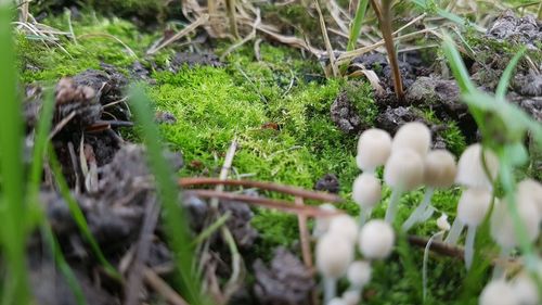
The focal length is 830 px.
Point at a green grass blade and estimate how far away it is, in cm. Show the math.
Pixel: (79, 215)
Opposite edges: (49, 145), (117, 279)
Apparent span = √((117 − 49)² + (279 − 145)²) = 150 px
Actual span ≈ 3.3 cm
Distance = focal length × actual span ÷ apparent span = 830 × 3.3 ÷ 150 = 18.3 cm
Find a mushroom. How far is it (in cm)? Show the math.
Pixel: (433, 181)
Opposite edges: (405, 231), (448, 151)
Apparent span = √((448 − 405)² + (231 − 151)²) = 91 px
Actual span ≈ 2.2 cm
Distance = focal length × actual span ÷ apparent span = 830 × 2.2 ÷ 91 = 20.1 cm
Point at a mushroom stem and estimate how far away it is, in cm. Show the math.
Pixel: (418, 210)
Opposite edges: (403, 231), (434, 189)
Apparent span = √((434 − 403)² + (231 − 189)²) = 52 px
Actual span ≈ 1.3 cm
Distance = focal length × actual span ÷ apparent span = 830 × 1.3 ÷ 52 = 20.8 cm
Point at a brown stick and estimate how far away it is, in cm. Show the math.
Pixel: (263, 186)
Opposite edges: (179, 179), (342, 199)
Apparent span = √((342 − 179)² + (199 − 179)²) = 164 px
Actual span ≈ 4.2 cm
Distance = focal length × actual span ÷ apparent span = 830 × 4.2 ÷ 164 = 21.3 cm
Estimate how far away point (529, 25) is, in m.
0.284
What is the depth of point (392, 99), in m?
0.273
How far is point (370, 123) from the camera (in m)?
0.266
